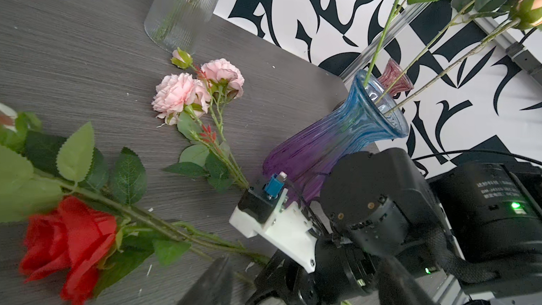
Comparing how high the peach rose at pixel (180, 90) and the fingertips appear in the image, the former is higher.
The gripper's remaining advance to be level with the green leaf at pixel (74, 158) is 4 in.
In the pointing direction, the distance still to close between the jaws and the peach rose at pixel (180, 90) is 10 in.
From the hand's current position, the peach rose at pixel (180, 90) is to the left.
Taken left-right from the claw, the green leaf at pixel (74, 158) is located 7 in to the left.
